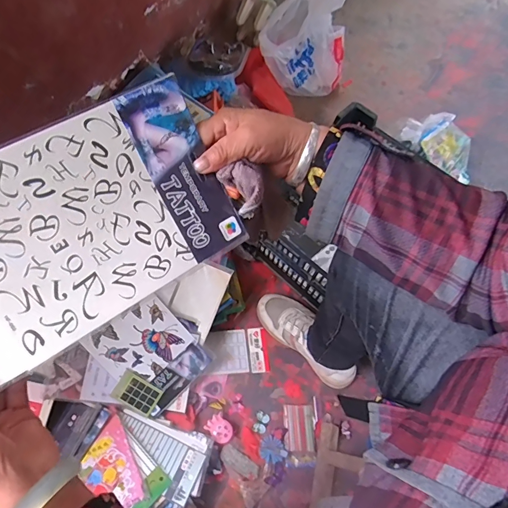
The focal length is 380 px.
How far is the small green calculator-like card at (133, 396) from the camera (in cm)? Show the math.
Edge pixels: (117, 382), (156, 407)
Actual size ≈ 8.7 cm
Apparent size = √((156 - 117)² + (407 - 382)²) = 46 px
Depth = focal length × actual size / apparent size = 380 × 8.7 / 46 = 71.9 cm
